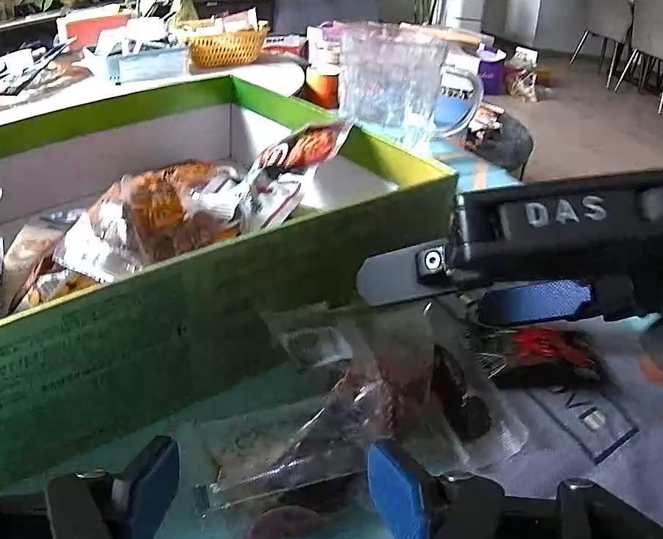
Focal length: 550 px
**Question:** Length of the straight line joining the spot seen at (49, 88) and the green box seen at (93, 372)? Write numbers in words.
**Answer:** Ninety-five centimetres

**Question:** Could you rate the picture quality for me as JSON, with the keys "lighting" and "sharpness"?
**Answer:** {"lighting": "bright daylight", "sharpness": "slightly soft"}

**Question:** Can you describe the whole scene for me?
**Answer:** An open green box holding wrapped packets sits on a blue-green surface, with more clear and dark packets lying in front of it. Black gripper parts with blue pads reach in from the right and the bottom, and one carries the letters DAS. Behind the box are a clear glass mug, a pale table crowded with baskets and other items, and some grey chairs on the far side of the room.

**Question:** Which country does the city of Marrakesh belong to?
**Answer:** Marrakesh is in Morocco.

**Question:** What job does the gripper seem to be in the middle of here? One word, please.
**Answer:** Sorting

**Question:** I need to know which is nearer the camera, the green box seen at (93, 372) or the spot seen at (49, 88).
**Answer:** The green box

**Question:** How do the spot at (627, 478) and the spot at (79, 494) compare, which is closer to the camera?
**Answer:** The spot at (79, 494)

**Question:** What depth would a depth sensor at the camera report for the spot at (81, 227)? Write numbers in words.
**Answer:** Twenty centimetres

